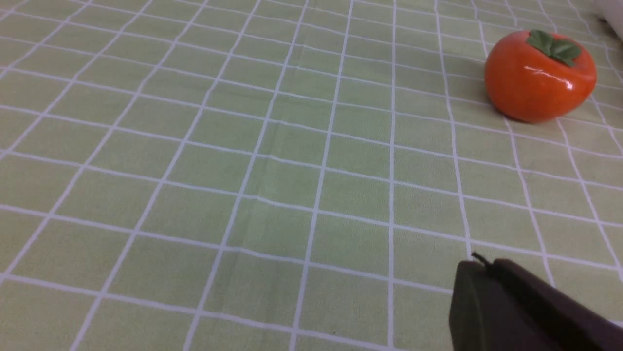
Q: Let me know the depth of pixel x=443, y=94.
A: ~36.8 cm
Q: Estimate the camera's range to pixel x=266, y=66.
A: ~36.0 cm
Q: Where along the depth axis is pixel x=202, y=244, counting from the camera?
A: ~22.7 cm
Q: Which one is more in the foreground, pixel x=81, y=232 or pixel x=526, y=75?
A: pixel x=81, y=232
